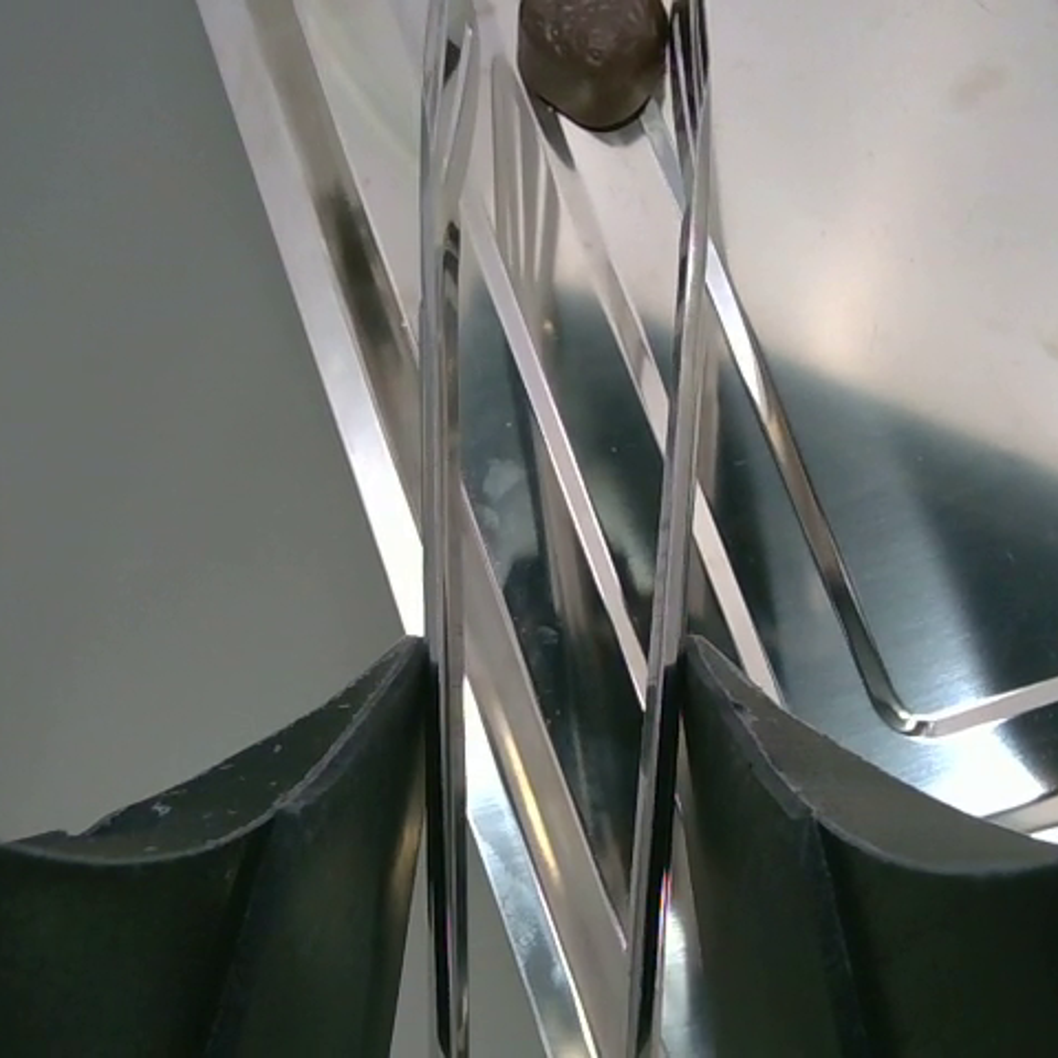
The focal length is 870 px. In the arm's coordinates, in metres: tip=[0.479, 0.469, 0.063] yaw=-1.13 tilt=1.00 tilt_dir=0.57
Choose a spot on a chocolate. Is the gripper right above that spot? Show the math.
Chocolate: at (587, 54)
Spot straight below the gripper: (586, 650)
Offset right in the image ~ 0.003 m
Offset up in the image ~ 0.121 m
Image right, in the arm's axes = (cos(yaw), sin(yaw)) = (cos(-1.13), sin(-1.13)) = (0.427, -0.904)
Image up, in the arm's axes = (-sin(yaw), cos(yaw)) = (0.904, 0.427)
Move = offset right * image right + offset up * image up = 0.003 * (0.427, -0.904) + 0.121 * (0.904, 0.427) = (0.111, 0.049) m
Goal = tip + move = (0.479, 0.469) + (0.111, 0.049) = (0.590, 0.518) m
Length of the move = sqrt(0.111**2 + 0.049**2) = 0.121 m
Lined up (within 0.02 m)? 0.121 >= 0.02, so no
